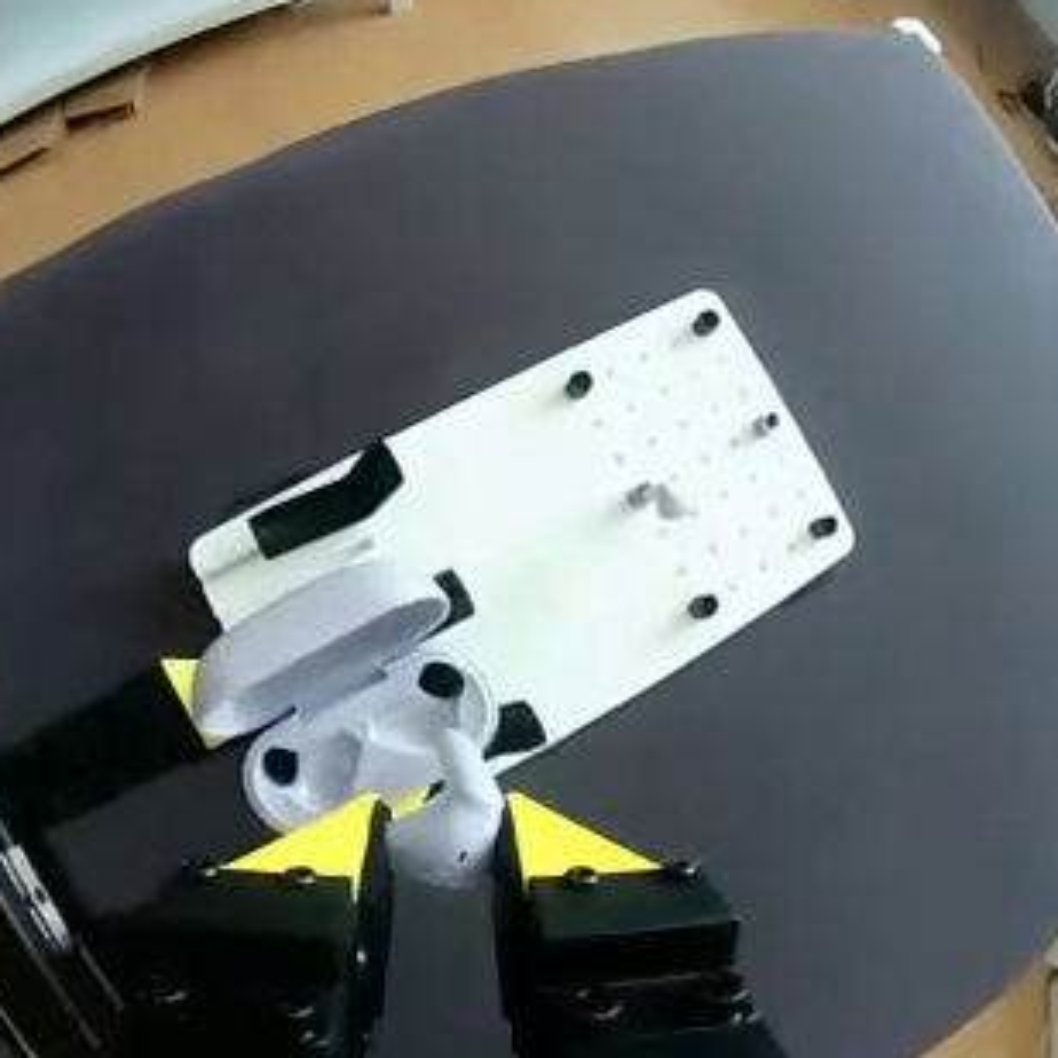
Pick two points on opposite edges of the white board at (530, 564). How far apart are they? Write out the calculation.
Actual size ≈ 15.6 cm
Edges: (449, 410), (607, 708)
Size in the image = sqrt((607 - 449)^2 + (708 - 410)^2) = 337 px
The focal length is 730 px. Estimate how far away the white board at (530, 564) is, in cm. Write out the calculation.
Depth = focal length * actual size / size in the image = 730 * 15.6 / 337 = 33.8 cm
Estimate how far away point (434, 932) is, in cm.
30.9
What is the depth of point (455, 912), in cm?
31.1
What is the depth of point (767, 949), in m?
0.32
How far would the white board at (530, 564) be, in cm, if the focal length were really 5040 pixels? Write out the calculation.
Depth = focal length * actual size / size in the image = 5040 * 15.6 / 337 = 233.3 cm
